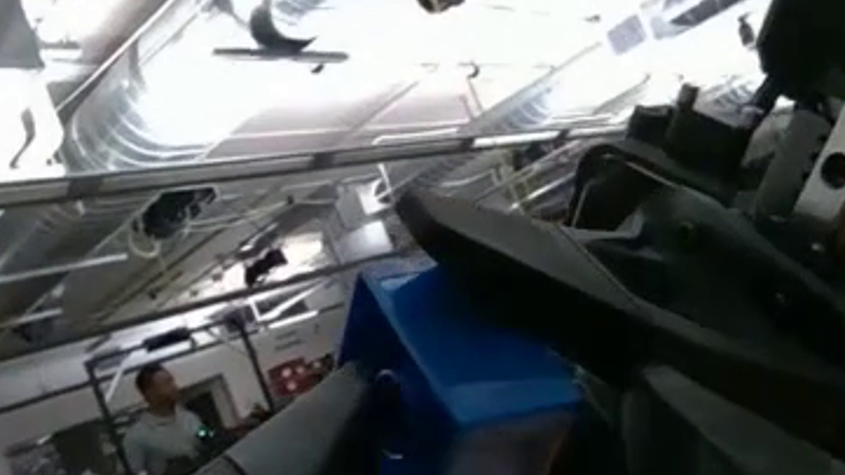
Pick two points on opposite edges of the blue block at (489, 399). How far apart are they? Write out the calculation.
True span ≈ 2.5 cm
Edge pixels: (396, 420), (577, 381)
Span in pixels = √((577 − 396)² + (420 − 381)²) = 185 px
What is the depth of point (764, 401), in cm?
11.7
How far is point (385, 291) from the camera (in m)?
0.104
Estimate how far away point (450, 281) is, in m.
0.110
